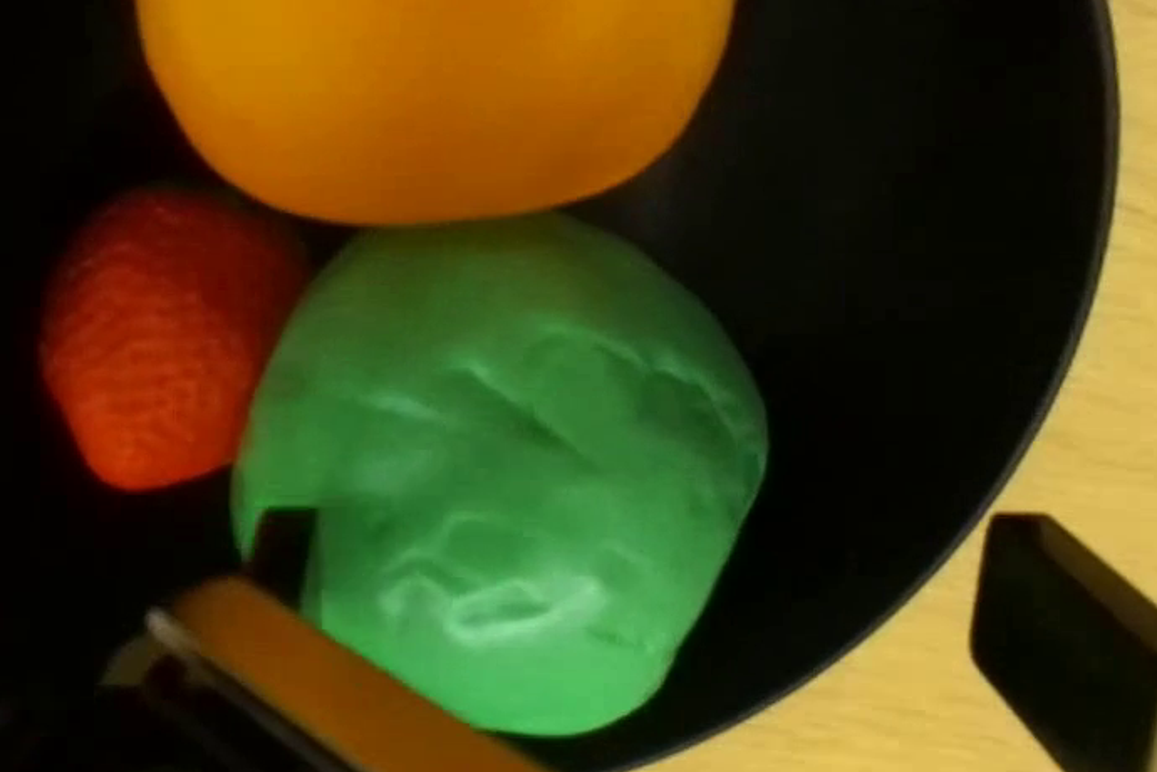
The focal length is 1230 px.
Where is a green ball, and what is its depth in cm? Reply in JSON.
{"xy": [508, 459], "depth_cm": 15.3}
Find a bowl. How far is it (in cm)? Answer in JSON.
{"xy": [911, 192], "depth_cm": 19.0}
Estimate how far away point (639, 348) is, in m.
0.16
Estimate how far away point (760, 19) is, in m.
0.20
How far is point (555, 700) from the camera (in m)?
0.16
